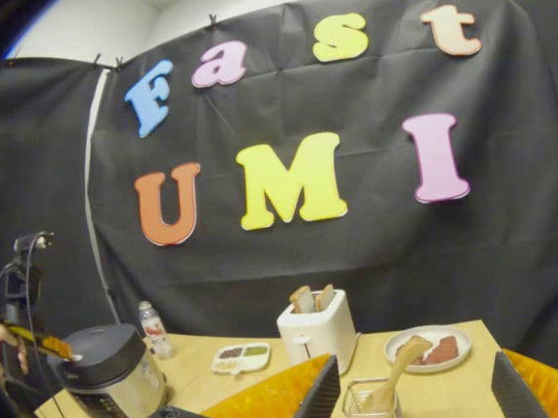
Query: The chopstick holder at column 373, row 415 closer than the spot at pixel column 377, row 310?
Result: Yes.
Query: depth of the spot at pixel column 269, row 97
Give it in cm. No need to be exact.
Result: Roughly 106 cm.
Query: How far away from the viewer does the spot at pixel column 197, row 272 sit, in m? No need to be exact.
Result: Roughly 1.08 m.
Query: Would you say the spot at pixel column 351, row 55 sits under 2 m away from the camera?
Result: Yes.
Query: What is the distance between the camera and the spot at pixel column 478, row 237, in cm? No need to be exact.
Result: Roughly 76 cm.
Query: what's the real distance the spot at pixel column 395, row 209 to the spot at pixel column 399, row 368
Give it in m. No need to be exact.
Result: Roughly 0.60 m.
